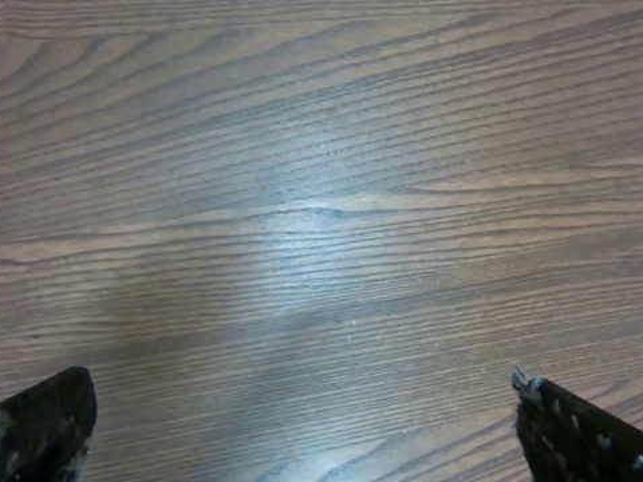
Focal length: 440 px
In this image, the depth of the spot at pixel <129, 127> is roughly 27.4 cm.
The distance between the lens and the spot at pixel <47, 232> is 26.2 cm.
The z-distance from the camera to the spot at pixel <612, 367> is 32.3 cm.
